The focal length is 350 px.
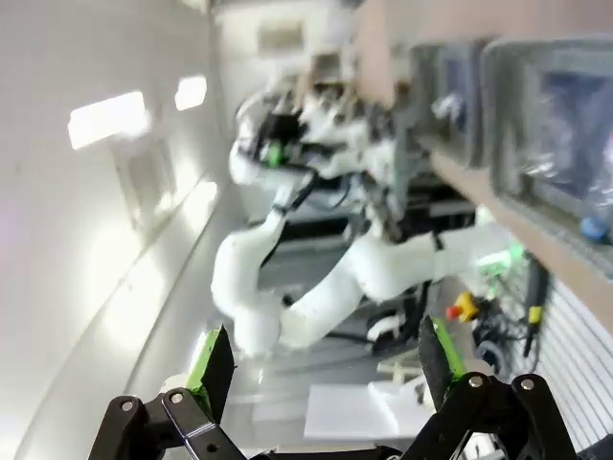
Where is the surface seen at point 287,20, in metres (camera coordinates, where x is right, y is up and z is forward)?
(-0.300, 3.775, 5.268)

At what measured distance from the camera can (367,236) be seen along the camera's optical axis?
854 mm

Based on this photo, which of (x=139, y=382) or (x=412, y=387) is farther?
(x=139, y=382)

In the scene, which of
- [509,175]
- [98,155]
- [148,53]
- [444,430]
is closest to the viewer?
[444,430]

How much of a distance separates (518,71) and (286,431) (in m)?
3.800

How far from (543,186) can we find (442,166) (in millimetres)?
441

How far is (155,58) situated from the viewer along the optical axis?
3197 mm

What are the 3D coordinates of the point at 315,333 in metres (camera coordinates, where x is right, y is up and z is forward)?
(0.026, -0.235, 0.852)

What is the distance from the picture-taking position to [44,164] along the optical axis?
5.303 ft

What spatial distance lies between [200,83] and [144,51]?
1852 millimetres

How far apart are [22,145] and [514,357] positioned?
2.350m

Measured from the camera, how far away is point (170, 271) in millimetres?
3135

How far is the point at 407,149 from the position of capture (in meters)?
1.792

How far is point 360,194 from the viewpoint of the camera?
2.269m

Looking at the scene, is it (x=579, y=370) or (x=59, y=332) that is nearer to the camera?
(x=579, y=370)

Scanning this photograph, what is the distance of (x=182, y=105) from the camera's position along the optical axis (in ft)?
12.933

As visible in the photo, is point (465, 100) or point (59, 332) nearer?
point (465, 100)

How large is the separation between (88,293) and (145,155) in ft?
4.867

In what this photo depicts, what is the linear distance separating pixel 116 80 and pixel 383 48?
2.190 metres

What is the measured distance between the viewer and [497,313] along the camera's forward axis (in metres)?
0.830

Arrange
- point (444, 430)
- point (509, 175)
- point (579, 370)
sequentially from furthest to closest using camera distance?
point (579, 370)
point (509, 175)
point (444, 430)

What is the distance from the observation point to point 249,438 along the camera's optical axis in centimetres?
332.8

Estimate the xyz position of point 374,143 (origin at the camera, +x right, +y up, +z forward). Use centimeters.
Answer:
(39.4, 53.8, 190.8)
